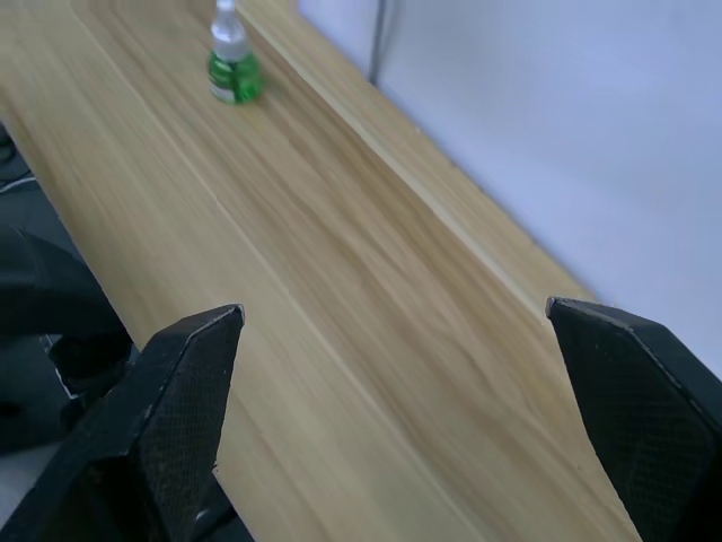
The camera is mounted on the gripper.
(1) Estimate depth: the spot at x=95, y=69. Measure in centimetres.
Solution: about 39.4 cm
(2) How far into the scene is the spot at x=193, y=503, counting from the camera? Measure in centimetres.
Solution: about 7.1 cm
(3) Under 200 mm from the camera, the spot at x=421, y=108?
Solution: no
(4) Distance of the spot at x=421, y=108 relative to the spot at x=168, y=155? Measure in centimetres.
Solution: about 23.8 cm
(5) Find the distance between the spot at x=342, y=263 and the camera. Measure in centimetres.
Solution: about 32.9 cm
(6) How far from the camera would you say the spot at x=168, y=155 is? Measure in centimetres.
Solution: about 35.7 cm
